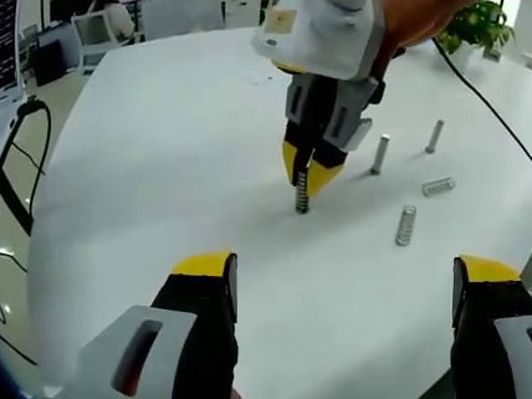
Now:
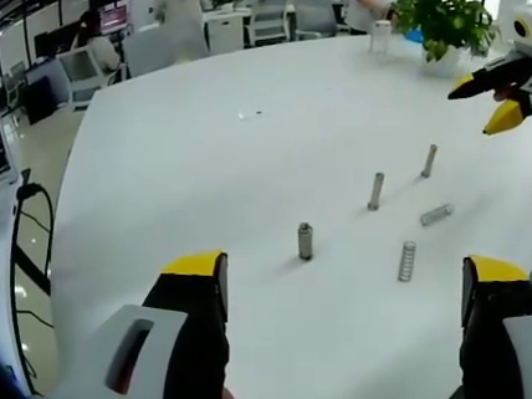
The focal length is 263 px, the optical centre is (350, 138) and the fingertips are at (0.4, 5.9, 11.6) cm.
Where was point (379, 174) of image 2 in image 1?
[384, 138]
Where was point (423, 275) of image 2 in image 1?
[422, 242]
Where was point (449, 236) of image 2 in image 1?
[449, 208]
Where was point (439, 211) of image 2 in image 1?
[441, 183]
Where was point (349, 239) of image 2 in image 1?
[349, 199]
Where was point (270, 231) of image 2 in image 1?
[267, 187]
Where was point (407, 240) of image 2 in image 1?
[406, 205]
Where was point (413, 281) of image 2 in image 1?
[411, 246]
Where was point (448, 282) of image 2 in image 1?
[445, 252]
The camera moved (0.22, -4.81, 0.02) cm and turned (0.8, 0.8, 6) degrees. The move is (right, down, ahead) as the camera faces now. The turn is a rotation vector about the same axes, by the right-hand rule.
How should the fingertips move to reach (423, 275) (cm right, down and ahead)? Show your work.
In image 1: (422, 242)
Lens distortion: too large to triangulate
Estimated depth ≈ 26.4 cm
Right of the camera ≈ 8.4 cm
Down from the camera ≈ 15.8 cm
Offset = (right, down, depth) − fingertips = (8.4, 15.8, 26.4) − (0.4, 5.9, 11.6) = (8.0, 9.9, 14.8) cm
Between the fingers? no
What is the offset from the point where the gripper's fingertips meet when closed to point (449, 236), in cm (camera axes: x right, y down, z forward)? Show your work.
In image 1: (449, 208)
Lens distortion: too large to triangulate
Estimated depth ≈ 31.5 cm
Right of the camera ≈ 13.2 cm
Down from the camera ≈ 13.1 cm
Offset = (right, down, depth) − fingertips = (13.2, 13.1, 31.5) − (0.4, 5.9, 11.6) = (12.8, 7.2, 19.9) cm
Between the fingers? no
